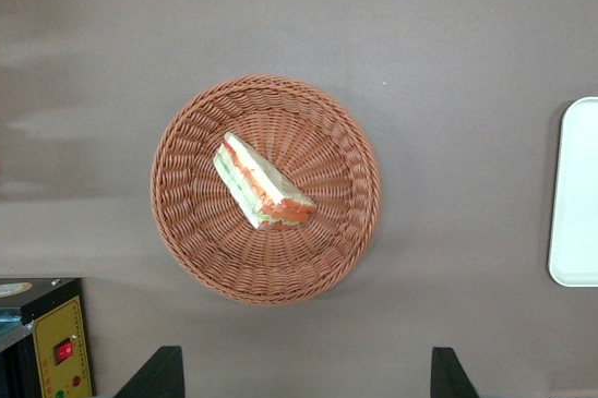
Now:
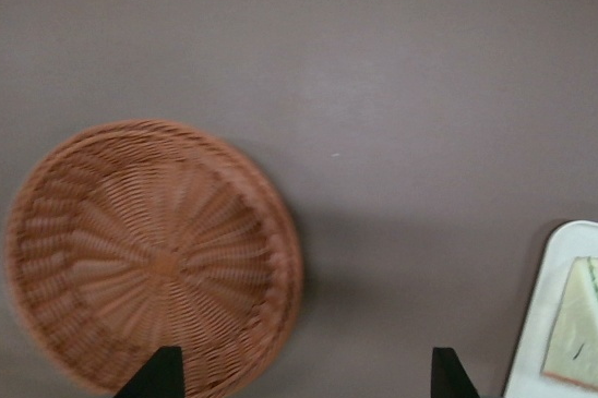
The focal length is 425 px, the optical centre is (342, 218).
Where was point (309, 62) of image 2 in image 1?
[351, 14]
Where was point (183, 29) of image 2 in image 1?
[251, 8]
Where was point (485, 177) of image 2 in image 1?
[503, 78]
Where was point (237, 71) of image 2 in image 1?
[297, 32]
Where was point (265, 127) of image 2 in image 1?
[326, 71]
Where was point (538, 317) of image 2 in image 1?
[566, 183]
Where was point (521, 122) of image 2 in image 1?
[524, 29]
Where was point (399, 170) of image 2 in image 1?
[436, 86]
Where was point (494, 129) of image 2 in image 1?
[504, 38]
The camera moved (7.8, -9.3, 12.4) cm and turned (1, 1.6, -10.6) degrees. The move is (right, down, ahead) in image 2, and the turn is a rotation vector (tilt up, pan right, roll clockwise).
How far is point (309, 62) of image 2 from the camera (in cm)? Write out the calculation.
Match in image 1: (351, 14)
Lens distortion: small
With the camera's turn undone = (351, 14) rotated by (-1, -1.6, 10.6) degrees = (376, 27)
Shift in x = 376 - 309 = 67 px
Pixels from centre = 376 - 342 = 34 px
Depth = (focal length · move right - pixels from centre · move ahead) / shift = (425 · 7.8 - 34 · 12.4) / 67 = (3315 - 421.6) / 67 = 2893.4 / 67 = 43.2 cm
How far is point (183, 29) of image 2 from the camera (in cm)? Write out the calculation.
Match in image 1: (251, 8)
Lens distortion: small
With the camera's turn undone = (251, 8) rotated by (-1, -1.6, 10.6) degrees = (279, 2)
Shift in x = 279 - 183 = 96 px
Pixels from centre = 279 - 342 = -63 px
Depth = (focal length · move right - pixels from centre · move ahead) / shift = (425 · 7.8 - (-63) · 12.4) / 96 = (3315 - (-781.2)) / 96 = 4096.2 / 96 = 42.7 cm
